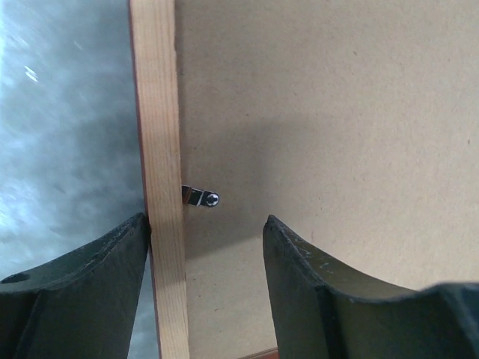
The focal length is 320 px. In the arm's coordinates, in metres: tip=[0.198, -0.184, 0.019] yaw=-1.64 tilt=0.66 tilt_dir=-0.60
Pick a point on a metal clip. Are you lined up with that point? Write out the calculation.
Metal clip: at (197, 197)
Where the gripper would land if lowered vertically: (199, 211)
Gap right in the image ≈ -0.001 m
Gap up in the image ≈ 0.007 m
Image right, in the arm's axes = (cos(yaw), sin(yaw)) = (cos(-1.64), sin(-1.64)) = (-0.069, -0.998)
Image up, in the arm's axes = (-sin(yaw), cos(yaw)) = (0.998, -0.069)
Move = gap right * image right + gap up * image up = -0.001 * (-0.069, -0.998) + 0.007 * (0.998, -0.069) = (0.007, 0.001) m
New position = tip + move = (0.198, -0.184) + (0.007, 0.001) = (0.205, -0.183) m
Distance to move = sqrt(0.007^2 + 0.001^2) = 0.007 m
Lined up (within 0.02 m)? 0.007 < 0.02, so yes
